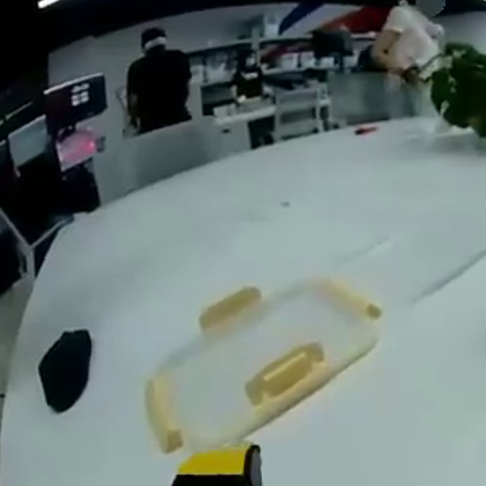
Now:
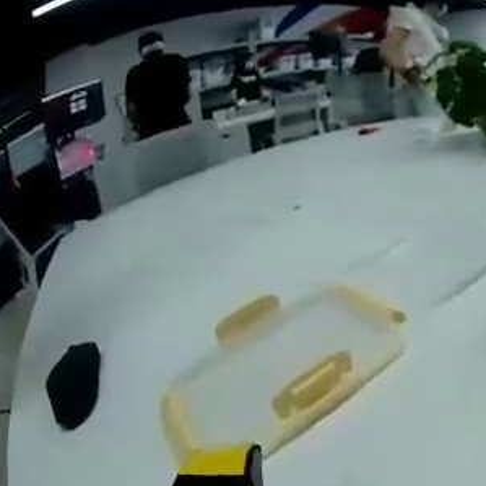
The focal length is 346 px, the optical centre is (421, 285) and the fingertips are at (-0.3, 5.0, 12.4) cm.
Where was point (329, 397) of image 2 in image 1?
[300, 385]
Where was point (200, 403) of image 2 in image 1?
[184, 390]
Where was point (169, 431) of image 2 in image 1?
[152, 415]
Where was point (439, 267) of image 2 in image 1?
[421, 264]
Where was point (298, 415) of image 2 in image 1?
[270, 401]
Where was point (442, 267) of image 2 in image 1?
[424, 264]
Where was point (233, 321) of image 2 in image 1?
[216, 311]
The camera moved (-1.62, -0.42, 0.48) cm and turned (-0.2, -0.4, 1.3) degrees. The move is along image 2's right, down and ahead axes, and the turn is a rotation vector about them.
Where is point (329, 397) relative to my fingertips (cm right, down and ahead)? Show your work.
In image 1: (300, 385)
Lens distortion: too large to triangulate
Estimated depth ≈ 20.4 cm
Right of the camera ≈ -5.8 cm
Down from the camera ≈ 7.0 cm
Offset = (right, down, depth) − fingertips = (-5.8, 7.0, 20.4) − (-0.3, 5.0, 12.4) = (-5.5, 2.0, 8.0) cm
Between the fingers? no
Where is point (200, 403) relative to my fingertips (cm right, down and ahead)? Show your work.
In image 1: (184, 390)
Lens distortion: too large to triangulate
Estimated depth ≈ 20.4 cm
Right of the camera ≈ -16.1 cm
Down from the camera ≈ 8.6 cm
Offset = (right, down, depth) − fingertips = (-16.1, 8.6, 20.4) − (-0.3, 5.0, 12.4) = (-15.8, 3.6, 8.0) cm
Between the fingers? no
